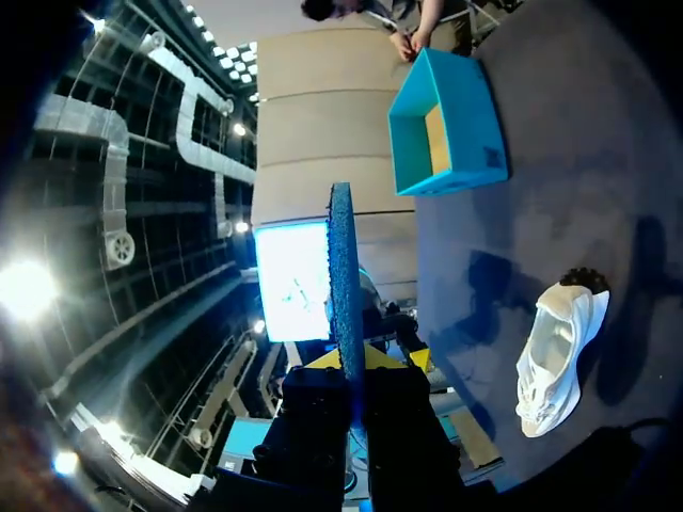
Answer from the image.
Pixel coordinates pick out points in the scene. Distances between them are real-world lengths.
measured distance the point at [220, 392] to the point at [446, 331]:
6.3 m.
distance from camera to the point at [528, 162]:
0.3 m.
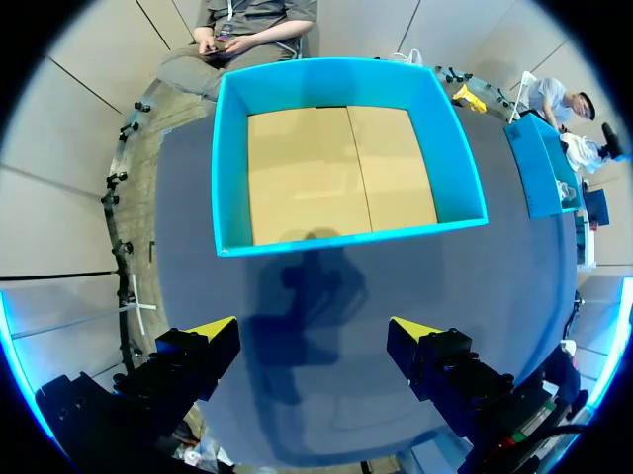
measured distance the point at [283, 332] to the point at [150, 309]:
1.3 m.
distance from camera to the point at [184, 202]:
0.4 m.
